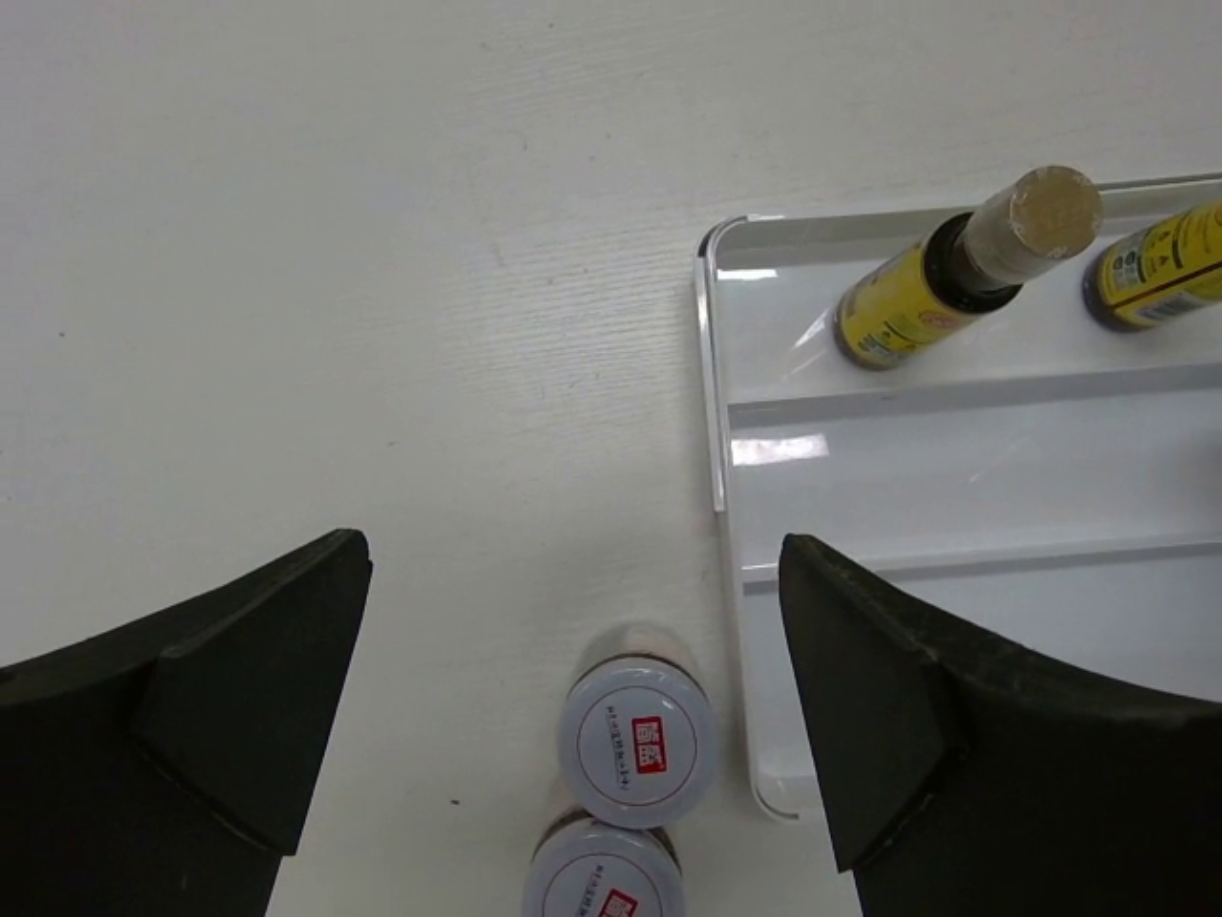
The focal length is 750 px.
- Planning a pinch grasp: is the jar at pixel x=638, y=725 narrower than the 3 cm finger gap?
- No
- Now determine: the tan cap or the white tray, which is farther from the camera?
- The white tray
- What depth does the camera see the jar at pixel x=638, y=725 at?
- 27.8 cm
